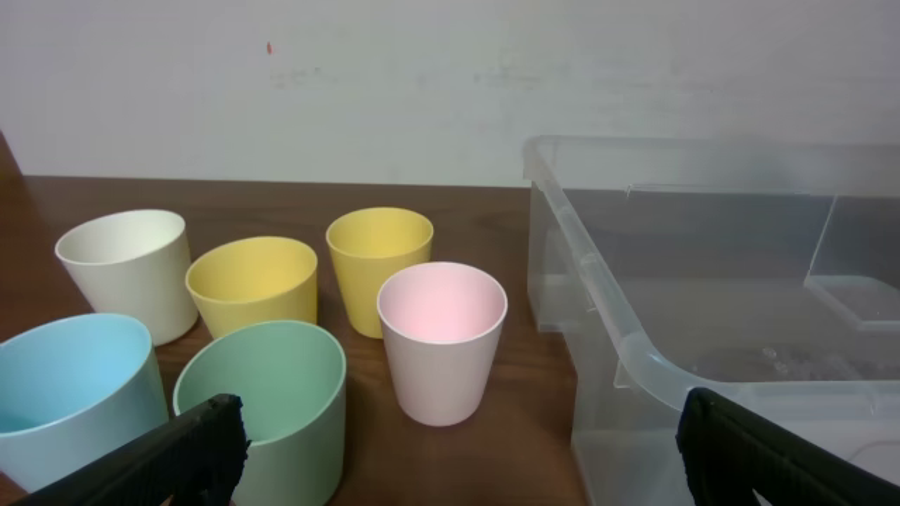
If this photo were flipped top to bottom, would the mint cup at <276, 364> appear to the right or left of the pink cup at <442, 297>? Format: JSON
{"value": "left"}

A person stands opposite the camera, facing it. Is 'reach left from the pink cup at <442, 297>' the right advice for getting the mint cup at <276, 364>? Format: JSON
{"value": "no"}

